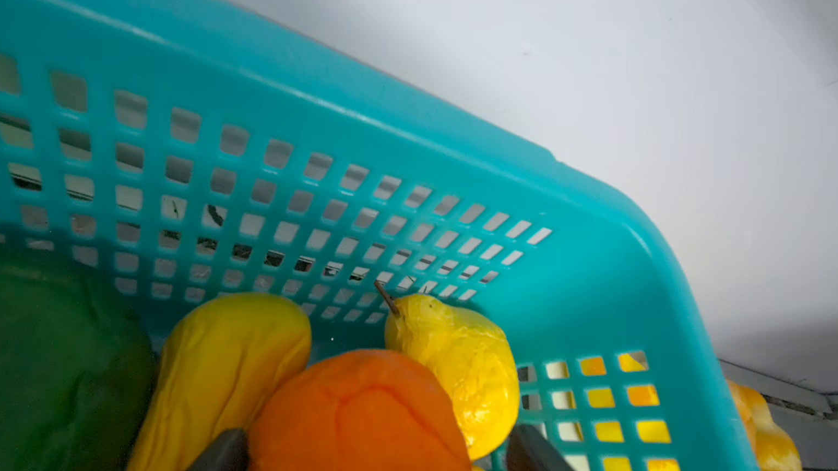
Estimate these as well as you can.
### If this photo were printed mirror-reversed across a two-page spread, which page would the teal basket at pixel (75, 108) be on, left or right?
right

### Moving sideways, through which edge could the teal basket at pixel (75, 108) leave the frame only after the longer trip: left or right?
right

